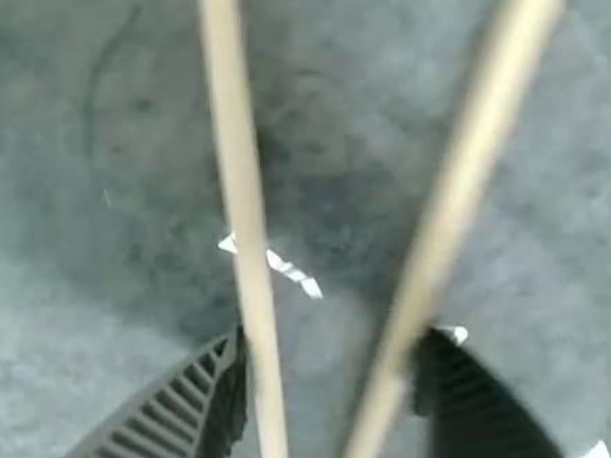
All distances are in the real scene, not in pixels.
(1) Now find how far the spot at pixel (154, 268) is from the spot at pixel (237, 88).
Solution: About 3.6 centimeters.
(2) Need depth of the spot at pixel (497, 125) from the camera.
Solution: About 10.1 centimeters.
(3) Which one's further back, the spot at pixel (165, 160) or the spot at pixel (88, 403)?
Solution: The spot at pixel (88, 403).
